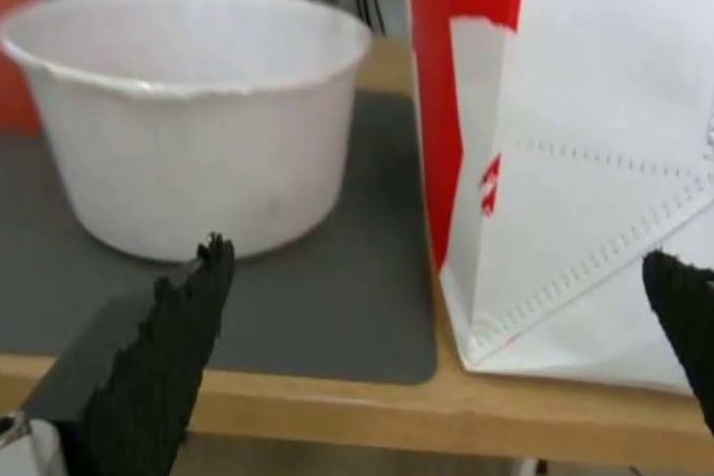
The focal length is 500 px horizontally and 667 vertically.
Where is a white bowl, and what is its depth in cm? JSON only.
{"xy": [183, 111], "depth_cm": 25.2}
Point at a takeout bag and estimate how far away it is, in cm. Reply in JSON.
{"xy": [642, 126], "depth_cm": 21.5}
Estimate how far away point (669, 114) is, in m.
0.212
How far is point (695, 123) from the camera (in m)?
0.211
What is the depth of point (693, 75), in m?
0.206
